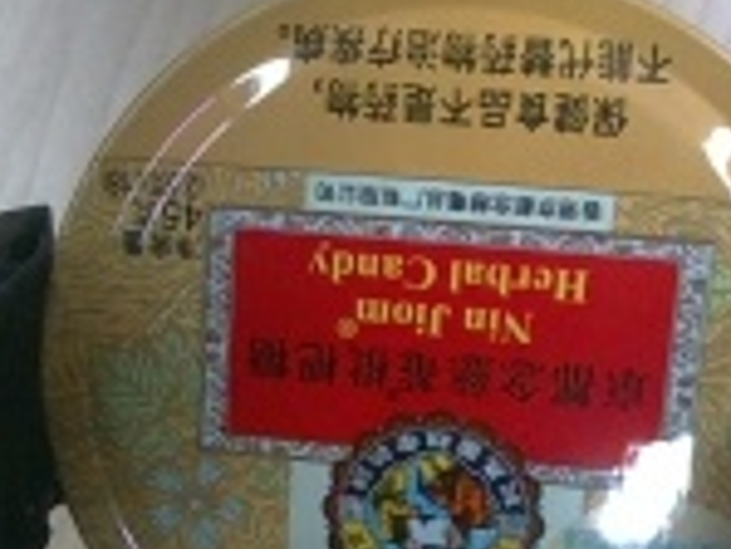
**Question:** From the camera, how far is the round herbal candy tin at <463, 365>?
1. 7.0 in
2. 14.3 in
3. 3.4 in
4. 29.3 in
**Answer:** 3.

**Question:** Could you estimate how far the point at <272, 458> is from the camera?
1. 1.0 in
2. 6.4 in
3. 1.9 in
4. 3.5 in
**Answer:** 4.

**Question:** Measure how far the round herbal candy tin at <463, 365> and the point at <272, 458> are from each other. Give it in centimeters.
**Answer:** 1.8 cm.

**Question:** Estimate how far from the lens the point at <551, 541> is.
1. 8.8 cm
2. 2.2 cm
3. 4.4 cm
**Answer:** 1.

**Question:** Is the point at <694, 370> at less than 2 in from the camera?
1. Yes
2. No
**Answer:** 2.

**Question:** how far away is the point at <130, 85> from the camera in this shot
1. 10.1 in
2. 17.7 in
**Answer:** 1.

